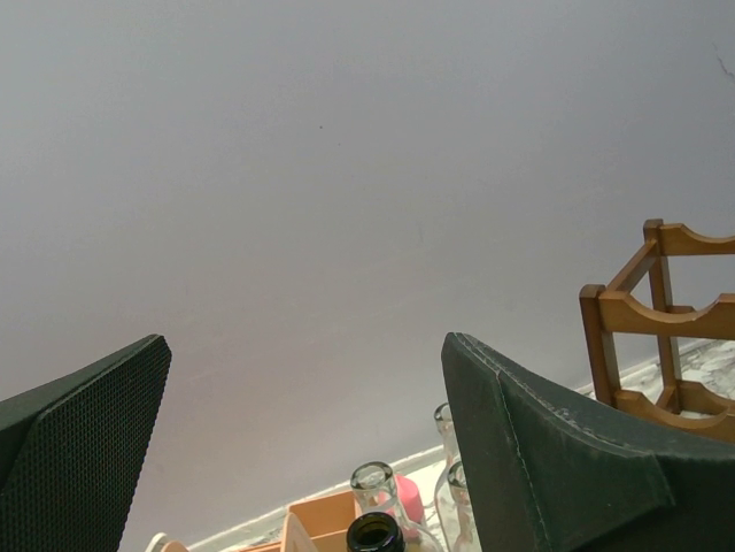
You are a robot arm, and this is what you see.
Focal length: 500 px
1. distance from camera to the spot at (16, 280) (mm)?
557 mm
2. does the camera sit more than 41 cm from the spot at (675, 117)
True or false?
True
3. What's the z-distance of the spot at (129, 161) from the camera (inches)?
22.2 in
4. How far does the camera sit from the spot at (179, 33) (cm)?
54.8 cm
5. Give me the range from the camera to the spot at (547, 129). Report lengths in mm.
697 mm
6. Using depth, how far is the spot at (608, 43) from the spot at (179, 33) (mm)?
557 mm
